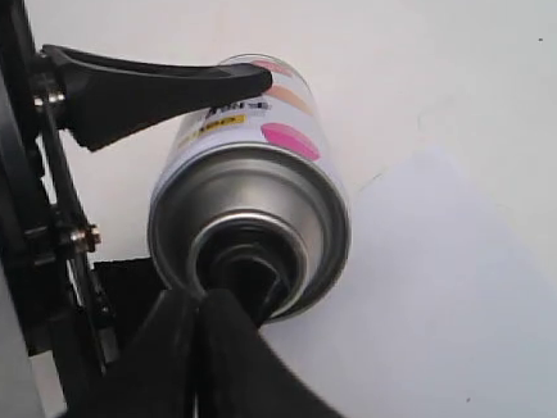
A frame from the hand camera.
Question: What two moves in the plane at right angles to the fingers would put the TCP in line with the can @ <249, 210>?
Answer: 1.6 cm right / 1.1 cm up

